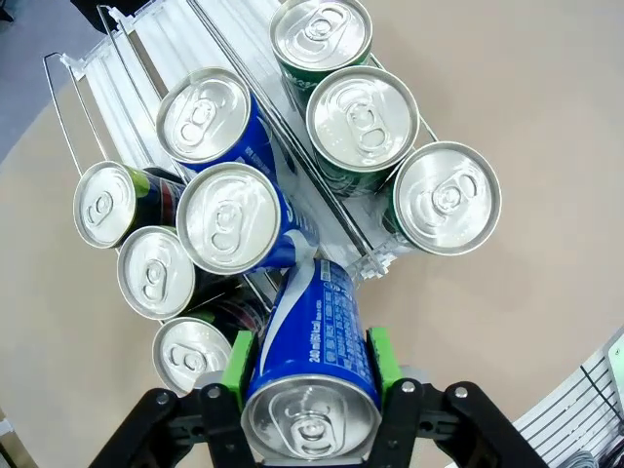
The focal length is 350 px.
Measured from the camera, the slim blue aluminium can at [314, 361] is 4.2 inches away.
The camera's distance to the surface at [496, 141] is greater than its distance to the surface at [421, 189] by 5.2 inches.
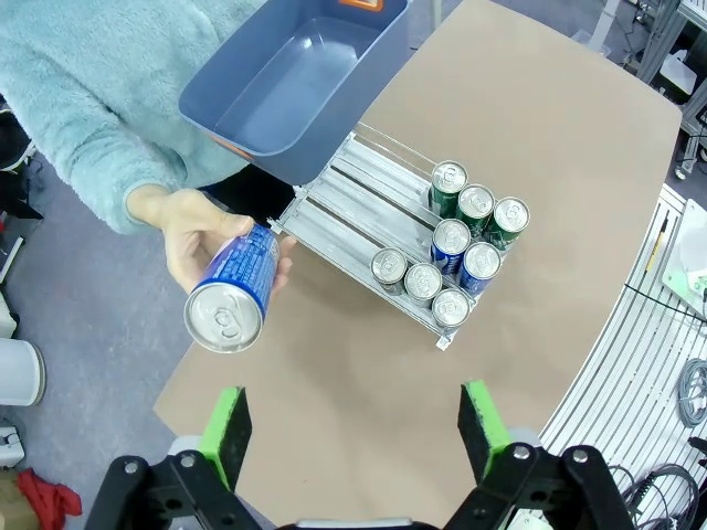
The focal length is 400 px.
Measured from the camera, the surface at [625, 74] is 27.0 inches away.
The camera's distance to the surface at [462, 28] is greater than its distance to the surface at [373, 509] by 7.0 inches.
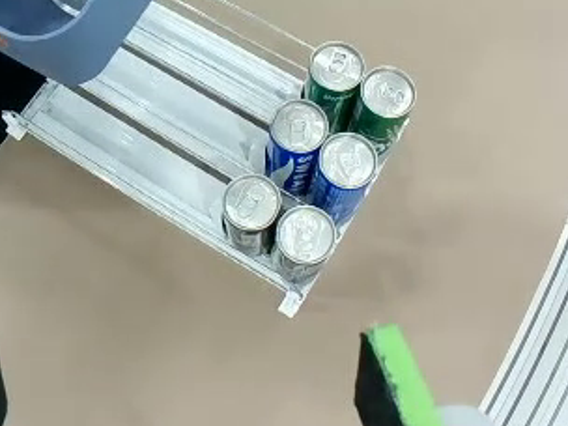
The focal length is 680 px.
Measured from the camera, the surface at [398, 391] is 4.9 inches away.
